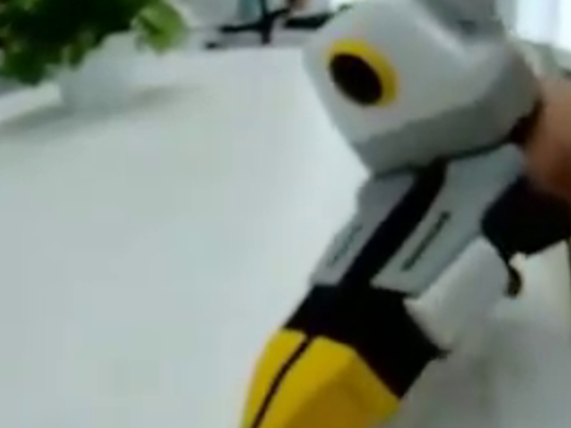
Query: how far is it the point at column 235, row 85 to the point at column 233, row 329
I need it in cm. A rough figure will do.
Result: About 71 cm, straight-line.
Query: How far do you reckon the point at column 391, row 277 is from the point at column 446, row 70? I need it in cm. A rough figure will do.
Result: The distance is about 7 cm.
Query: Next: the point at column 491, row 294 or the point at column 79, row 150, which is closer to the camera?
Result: Should be the point at column 491, row 294.
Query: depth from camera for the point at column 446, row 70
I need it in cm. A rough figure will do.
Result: Its depth is about 14 cm.
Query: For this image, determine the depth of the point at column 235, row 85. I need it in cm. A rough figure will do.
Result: The depth is 86 cm.
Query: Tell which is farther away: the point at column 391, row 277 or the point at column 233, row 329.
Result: The more distant is the point at column 233, row 329.
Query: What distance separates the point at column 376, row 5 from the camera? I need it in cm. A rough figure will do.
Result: I'd estimate 15 cm.
